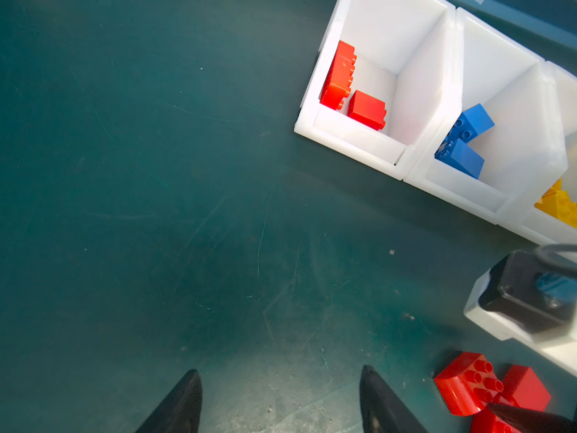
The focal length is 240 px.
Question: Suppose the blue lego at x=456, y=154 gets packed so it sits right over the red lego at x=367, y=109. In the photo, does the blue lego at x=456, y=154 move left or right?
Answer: left

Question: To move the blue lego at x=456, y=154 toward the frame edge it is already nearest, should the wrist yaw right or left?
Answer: left

